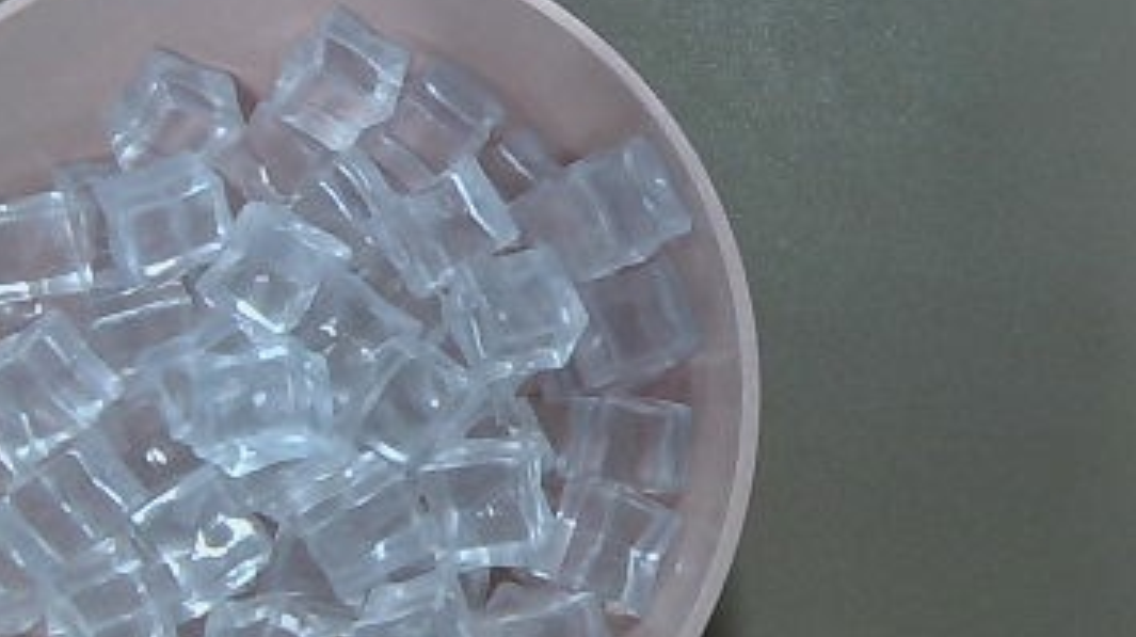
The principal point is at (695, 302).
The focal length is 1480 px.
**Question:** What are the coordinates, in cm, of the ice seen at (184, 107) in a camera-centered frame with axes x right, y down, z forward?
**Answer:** (-11.8, -4.5, 34.1)

